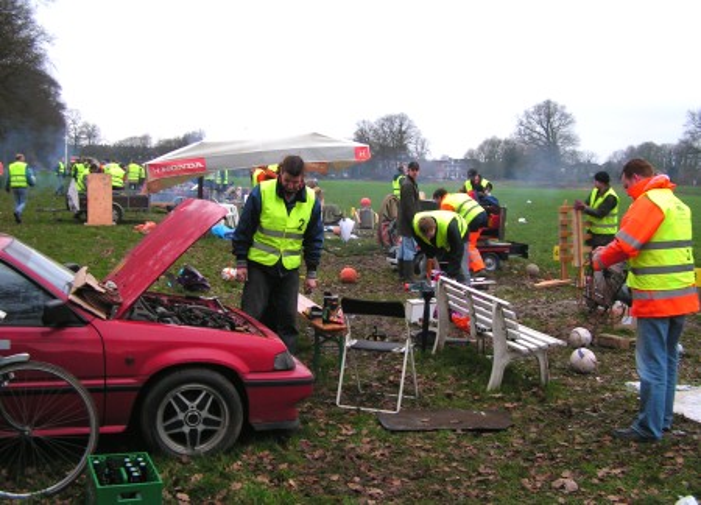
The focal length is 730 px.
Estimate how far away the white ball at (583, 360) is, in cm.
754.7
